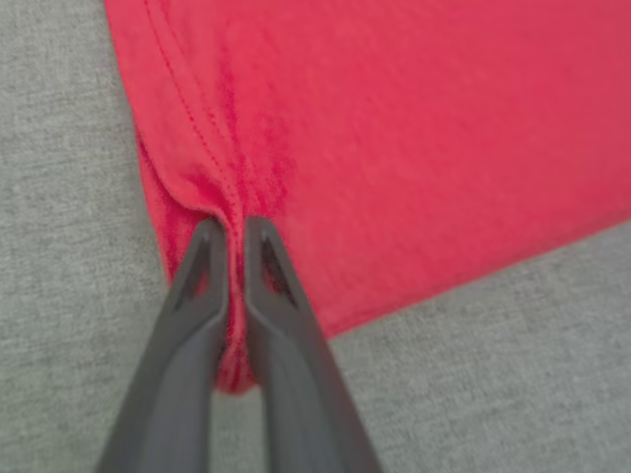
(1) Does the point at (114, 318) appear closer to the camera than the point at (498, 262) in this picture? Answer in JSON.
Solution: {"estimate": true}
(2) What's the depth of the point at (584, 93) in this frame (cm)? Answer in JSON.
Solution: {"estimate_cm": 15.7}
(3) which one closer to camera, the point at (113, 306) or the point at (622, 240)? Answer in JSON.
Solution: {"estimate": "point at (113, 306)"}
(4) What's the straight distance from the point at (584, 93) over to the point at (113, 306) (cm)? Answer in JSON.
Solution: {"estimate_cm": 14.7}
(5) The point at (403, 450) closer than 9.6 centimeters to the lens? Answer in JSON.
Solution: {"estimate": false}
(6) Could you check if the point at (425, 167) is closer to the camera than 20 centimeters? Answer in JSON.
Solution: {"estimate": true}
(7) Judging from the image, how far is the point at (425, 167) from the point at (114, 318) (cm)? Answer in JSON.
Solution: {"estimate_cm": 9.0}
